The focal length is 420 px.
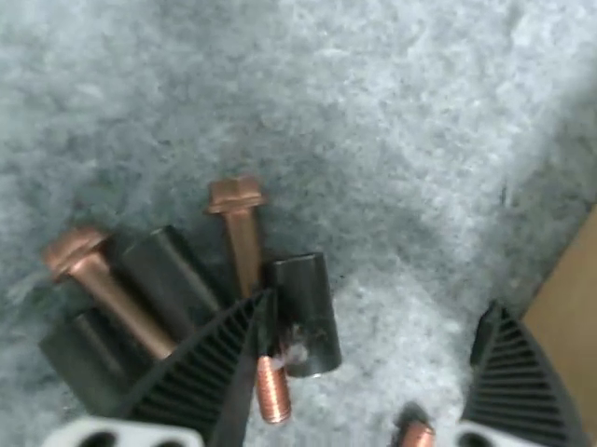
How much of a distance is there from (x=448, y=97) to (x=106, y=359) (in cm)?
13.0

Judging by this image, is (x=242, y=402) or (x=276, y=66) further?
(x=276, y=66)

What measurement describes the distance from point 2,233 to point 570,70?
0.620 ft

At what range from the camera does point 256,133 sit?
0.435 feet

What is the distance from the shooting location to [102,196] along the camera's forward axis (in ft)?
0.416

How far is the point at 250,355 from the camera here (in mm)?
102

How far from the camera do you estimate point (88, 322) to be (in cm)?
11.5

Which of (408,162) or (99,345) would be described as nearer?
(99,345)

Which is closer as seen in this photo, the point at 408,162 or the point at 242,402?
the point at 242,402

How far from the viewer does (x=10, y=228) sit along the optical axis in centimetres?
12.4

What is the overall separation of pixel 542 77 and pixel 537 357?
0.322ft

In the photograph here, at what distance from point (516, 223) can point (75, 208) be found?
0.456ft

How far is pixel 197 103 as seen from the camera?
5.16 inches

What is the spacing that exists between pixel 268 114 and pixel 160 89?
0.110ft

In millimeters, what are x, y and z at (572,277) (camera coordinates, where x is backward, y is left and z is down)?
(-128, -80, 16)

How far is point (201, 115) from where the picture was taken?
0.430 ft

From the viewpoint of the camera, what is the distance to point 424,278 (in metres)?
0.136

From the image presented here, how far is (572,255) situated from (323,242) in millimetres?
80

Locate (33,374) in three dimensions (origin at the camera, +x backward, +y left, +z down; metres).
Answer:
(-0.122, 0.081, 0.044)

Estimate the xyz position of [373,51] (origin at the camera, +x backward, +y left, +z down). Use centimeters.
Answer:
(-13.8, -2.1, -5.6)

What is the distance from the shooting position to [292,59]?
135 mm
